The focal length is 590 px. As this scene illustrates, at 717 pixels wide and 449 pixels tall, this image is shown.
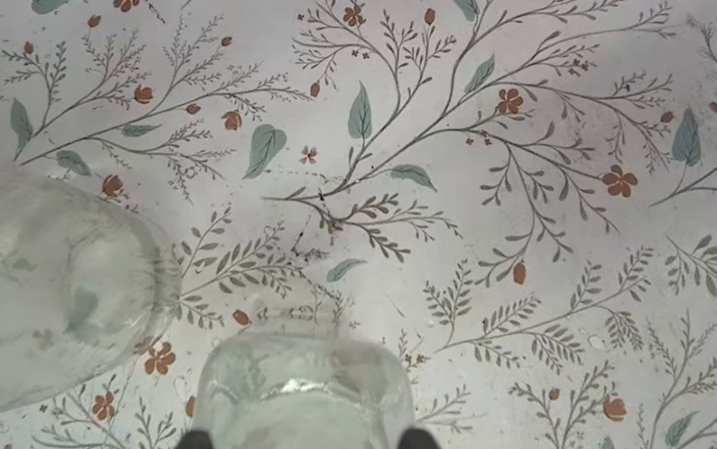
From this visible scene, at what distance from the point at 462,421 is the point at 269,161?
6.58 inches

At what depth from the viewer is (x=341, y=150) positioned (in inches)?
13.46

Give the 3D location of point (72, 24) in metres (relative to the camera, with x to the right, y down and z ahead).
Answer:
(-0.175, -0.114, 0.333)

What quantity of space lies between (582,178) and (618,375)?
10.1cm

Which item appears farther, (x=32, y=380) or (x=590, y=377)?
(x=590, y=377)

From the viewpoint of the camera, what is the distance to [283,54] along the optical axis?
343mm

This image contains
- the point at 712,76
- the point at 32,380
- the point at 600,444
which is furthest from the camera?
the point at 712,76

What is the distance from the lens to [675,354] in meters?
0.349

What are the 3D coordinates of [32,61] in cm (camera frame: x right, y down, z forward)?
(-19.6, -9.1, 32.9)

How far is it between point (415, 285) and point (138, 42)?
211 mm

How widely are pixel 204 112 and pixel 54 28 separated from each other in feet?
0.344

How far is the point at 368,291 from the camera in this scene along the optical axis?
1.105ft

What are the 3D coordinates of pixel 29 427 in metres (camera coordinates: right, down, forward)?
(-0.173, 0.097, 0.316)

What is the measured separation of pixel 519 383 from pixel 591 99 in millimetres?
159

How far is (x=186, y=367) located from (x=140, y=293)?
0.045 meters

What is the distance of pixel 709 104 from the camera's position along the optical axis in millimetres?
364

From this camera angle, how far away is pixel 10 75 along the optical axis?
328 mm

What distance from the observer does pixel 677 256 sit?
0.354m

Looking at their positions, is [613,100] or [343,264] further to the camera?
[613,100]

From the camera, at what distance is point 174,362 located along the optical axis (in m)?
0.325

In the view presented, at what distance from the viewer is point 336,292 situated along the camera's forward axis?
1.100 ft

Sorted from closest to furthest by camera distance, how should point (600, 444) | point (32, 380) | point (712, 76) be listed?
point (32, 380) < point (600, 444) < point (712, 76)
